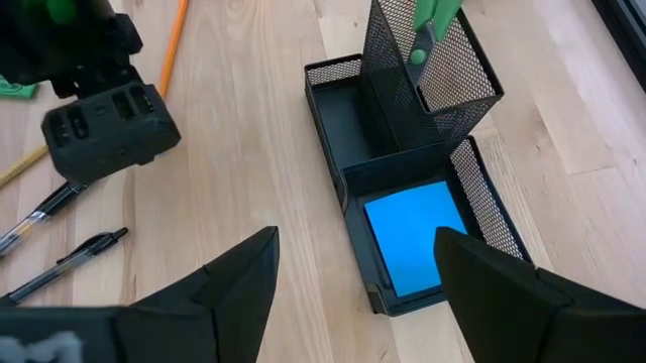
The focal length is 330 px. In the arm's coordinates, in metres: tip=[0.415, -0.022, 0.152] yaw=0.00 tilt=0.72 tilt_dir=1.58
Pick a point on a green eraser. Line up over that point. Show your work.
Green eraser: pixel (14, 92)
Spot straight below the gripper: (338, 277)
Error right in the image ≈ -0.294 m
Error up in the image ≈ 0.160 m
Image right, in the arm's axes = (cos(yaw), sin(yaw)) = (cos(0.00), sin(0.00)) = (1.000, 0.000)
Image up, in the arm's axes = (-sin(yaw), cos(yaw)) = (0.000, 1.000)
Move = error right * image right + error up * image up = -0.294 * (1.000, 0.000) + 0.160 * (0.000, 1.000) = (-0.294, 0.160) m
Goal = tip + move = (0.415, -0.022) + (-0.294, 0.160) = (0.121, 0.138) m
Length of the move = sqrt((-0.294)^2 + 0.160^2) = 0.335 m
Lined up before the move (within 0.02 m)? 0.335 >= 0.02, so no
